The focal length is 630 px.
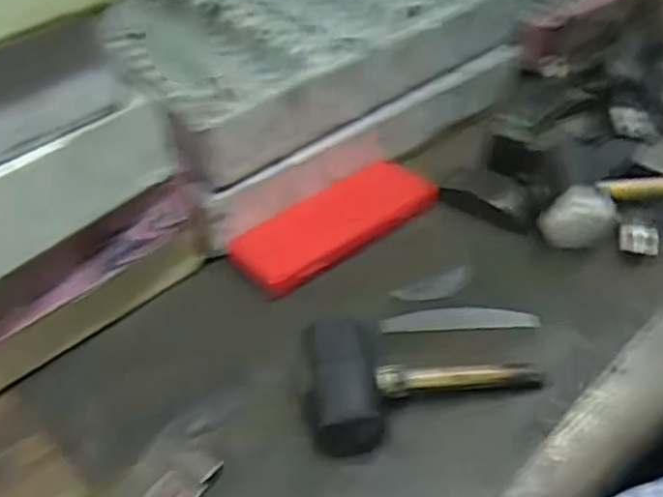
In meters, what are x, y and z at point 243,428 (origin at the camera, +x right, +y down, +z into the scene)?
(-0.081, 0.167, 0.575)

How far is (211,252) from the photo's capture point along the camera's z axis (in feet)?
2.47

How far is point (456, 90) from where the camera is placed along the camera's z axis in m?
0.92

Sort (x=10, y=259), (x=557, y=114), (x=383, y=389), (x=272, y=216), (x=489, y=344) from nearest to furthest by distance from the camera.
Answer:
(x=10, y=259), (x=383, y=389), (x=489, y=344), (x=272, y=216), (x=557, y=114)

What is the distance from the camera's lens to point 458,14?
34.38 inches

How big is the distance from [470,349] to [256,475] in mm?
271

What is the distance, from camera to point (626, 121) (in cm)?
94.4

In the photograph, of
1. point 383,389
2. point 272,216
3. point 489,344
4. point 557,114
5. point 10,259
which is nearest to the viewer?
point 10,259

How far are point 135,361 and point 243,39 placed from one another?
0.43 metres

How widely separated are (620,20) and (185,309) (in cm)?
92.7

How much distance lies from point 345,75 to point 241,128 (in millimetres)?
146

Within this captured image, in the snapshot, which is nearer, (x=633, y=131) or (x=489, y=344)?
(x=489, y=344)

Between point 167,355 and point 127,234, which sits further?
point 167,355

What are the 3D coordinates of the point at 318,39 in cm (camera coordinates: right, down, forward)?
(-1.6, -25.4, 78.2)

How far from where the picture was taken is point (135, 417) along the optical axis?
604 millimetres

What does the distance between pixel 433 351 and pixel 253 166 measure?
0.29m

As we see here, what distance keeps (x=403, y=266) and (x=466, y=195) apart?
0.12m

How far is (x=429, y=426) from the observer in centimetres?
57.9

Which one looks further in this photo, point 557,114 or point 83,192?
point 557,114

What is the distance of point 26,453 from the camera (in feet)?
1.83

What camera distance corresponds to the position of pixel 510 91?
1018 millimetres

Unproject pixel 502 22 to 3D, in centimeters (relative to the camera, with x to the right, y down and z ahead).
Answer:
(24.3, -32.1, 93.2)

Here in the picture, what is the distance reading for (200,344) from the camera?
2.276 ft
